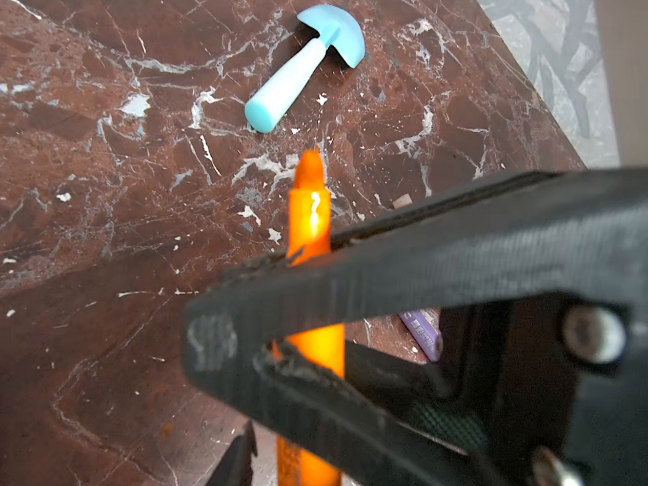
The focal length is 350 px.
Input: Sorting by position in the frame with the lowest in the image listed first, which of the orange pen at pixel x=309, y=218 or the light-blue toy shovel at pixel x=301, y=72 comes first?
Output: the orange pen
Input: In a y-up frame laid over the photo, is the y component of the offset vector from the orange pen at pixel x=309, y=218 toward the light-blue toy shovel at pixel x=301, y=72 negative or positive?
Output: positive
